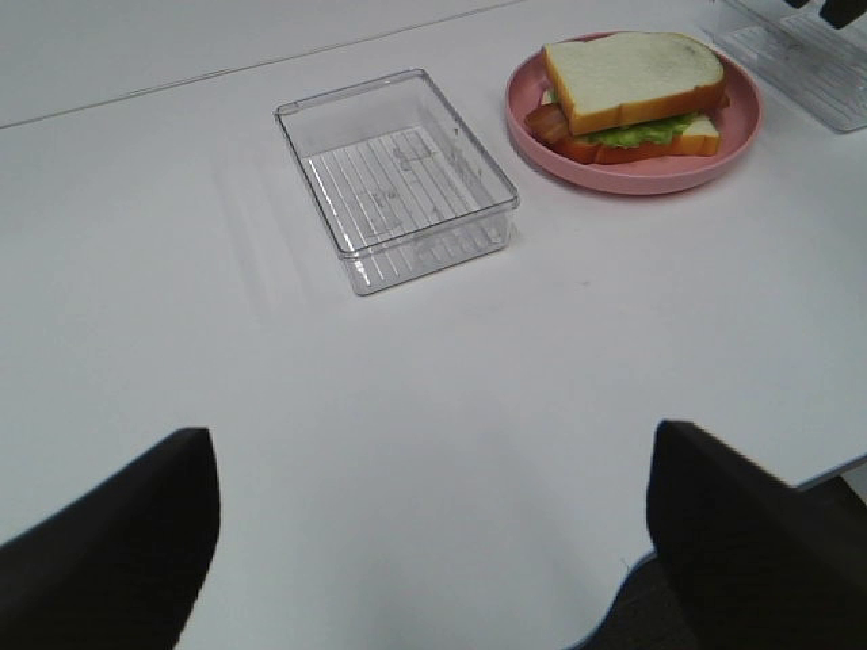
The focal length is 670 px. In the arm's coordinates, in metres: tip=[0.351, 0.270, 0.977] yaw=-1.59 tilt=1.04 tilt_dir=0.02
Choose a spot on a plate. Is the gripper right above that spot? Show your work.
Plate: pixel (664, 175)
Where the gripper would land: below the image
Offset right in the image ≈ 0.165 m
Offset up in the image ≈ 0.331 m
Image right, in the arm's axes = (cos(yaw), sin(yaw)) = (cos(-1.59), sin(-1.59)) = (-0.019, -1.000)
Image up, in the arm's axes = (-sin(yaw), cos(yaw)) = (1.000, -0.019)
Move = offset right * image right + offset up * image up = 0.165 * (-0.019, -1.000) + 0.331 * (1.000, -0.019) = (0.328, -0.171) m
New position = tip + move = (0.351, 0.270) + (0.328, -0.171) = (0.679, 0.099) m
Distance to move = sqrt(0.328^2 + (-0.171)^2) = 0.370 m
Lined up (within 0.02 m)? 0.370 >= 0.02, so no
